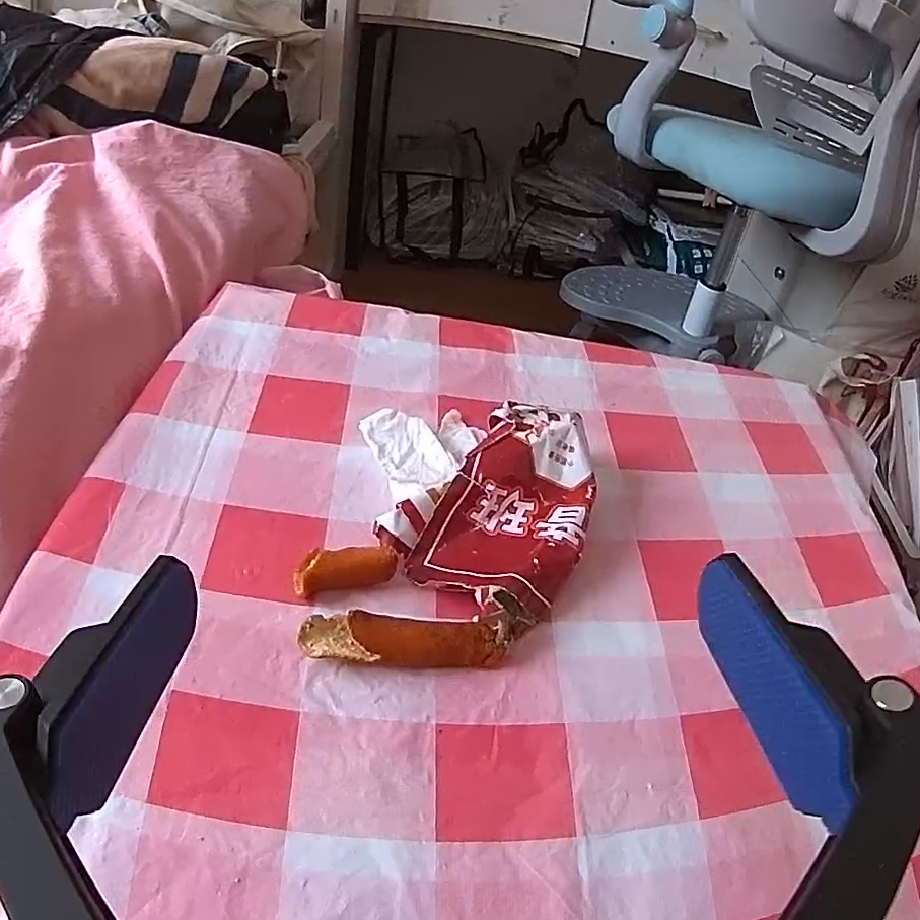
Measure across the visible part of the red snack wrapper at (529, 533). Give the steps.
True span ≈ 7.7 cm
Endpoints: (463, 464), (568, 574)
Apparent span = sqrt((568 - 463)^2 + (574 - 464)^2) = 152 px
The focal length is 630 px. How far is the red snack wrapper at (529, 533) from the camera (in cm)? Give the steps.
Distance = focal length * true span / apparent span = 630 * 7.7 / 152 = 31.9 cm
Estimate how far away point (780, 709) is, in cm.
7.7
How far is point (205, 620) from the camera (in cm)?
25.6
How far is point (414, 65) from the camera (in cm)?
149.4
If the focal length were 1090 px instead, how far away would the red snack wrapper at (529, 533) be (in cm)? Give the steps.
Distance = focal length * true span / apparent span = 1090 * 7.7 / 152 = 55.2 cm
